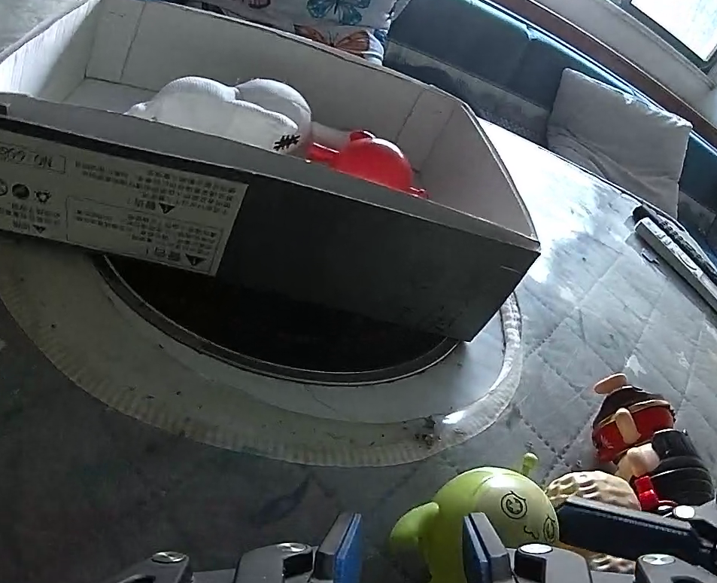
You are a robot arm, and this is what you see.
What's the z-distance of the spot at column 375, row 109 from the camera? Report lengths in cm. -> 39.5 centimeters, roughly.
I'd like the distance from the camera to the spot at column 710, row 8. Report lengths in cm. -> Looks like 235.8 centimeters.
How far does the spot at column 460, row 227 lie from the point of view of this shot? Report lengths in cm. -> Roughly 24.5 centimeters from the viewpoint.
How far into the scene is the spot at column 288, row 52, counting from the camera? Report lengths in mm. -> 362 millimeters, roughly.
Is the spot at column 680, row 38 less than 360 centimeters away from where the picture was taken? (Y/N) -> Y
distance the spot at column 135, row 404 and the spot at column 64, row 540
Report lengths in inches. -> roughly 2.4 inches
